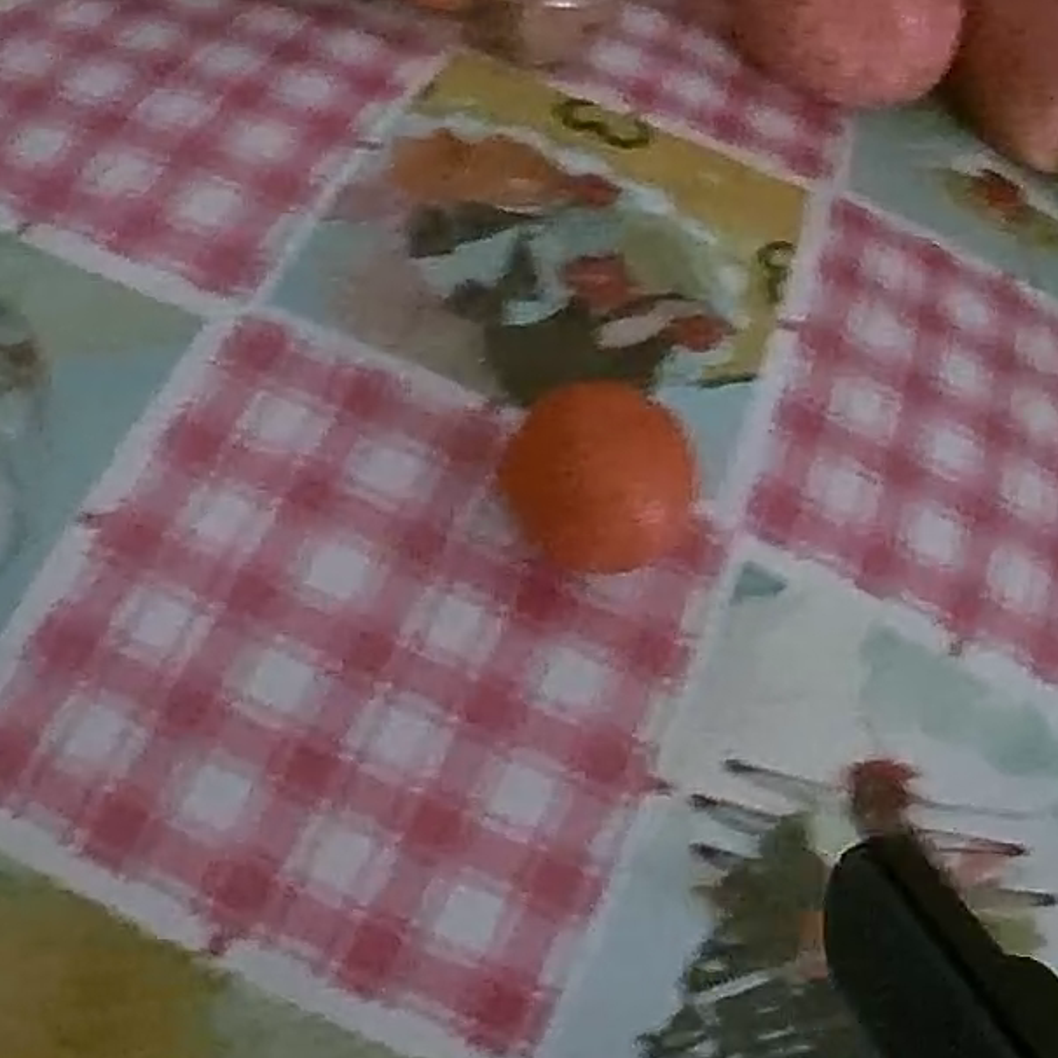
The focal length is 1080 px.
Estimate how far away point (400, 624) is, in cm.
21.2
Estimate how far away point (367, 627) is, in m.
0.211
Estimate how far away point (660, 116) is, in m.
0.290
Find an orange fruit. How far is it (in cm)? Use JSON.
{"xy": [599, 477], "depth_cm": 19.7}
